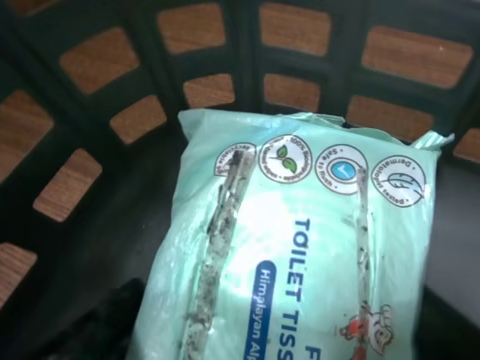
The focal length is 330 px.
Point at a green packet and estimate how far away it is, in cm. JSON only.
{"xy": [286, 279], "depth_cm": 7.2}
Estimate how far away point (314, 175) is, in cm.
8.2
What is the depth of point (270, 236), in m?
0.076
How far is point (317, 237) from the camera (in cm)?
7.6
